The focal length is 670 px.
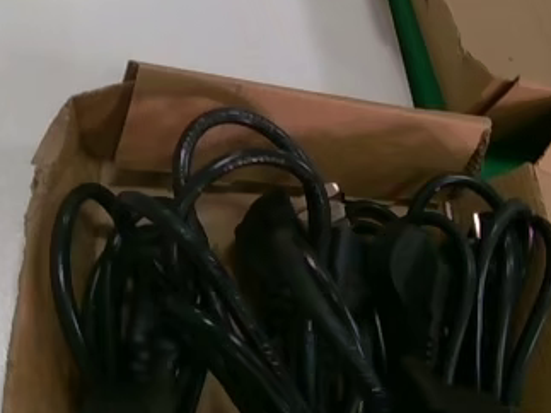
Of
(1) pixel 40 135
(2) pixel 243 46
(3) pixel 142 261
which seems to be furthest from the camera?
(2) pixel 243 46

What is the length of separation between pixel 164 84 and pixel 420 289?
0.426ft

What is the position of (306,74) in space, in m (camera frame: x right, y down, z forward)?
(0.017, -0.073, 0.367)

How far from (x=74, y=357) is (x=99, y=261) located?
1.54 inches

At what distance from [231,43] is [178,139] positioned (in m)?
0.098

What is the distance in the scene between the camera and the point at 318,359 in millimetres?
227

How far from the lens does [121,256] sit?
0.807 ft

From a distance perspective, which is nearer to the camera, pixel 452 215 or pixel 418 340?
pixel 418 340

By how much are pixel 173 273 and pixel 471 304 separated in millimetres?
124

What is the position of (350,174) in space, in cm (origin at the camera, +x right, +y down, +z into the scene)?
(3.6, -1.6, 32.5)

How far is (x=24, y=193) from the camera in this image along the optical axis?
28.2 centimetres

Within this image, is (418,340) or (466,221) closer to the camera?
(418,340)

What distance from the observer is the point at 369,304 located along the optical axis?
0.903 feet

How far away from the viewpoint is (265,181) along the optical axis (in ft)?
1.042

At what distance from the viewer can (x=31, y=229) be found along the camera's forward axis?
0.783 ft

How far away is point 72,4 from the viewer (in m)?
0.331

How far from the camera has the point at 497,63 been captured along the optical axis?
419 mm

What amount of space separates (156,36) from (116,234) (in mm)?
132

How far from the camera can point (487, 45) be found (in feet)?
1.388

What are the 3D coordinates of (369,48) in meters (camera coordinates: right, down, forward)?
(0.055, -0.093, 0.392)

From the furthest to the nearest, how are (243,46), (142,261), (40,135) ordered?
(243,46) → (40,135) → (142,261)

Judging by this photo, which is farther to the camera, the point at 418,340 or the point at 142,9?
the point at 142,9

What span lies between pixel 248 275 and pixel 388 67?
173 mm
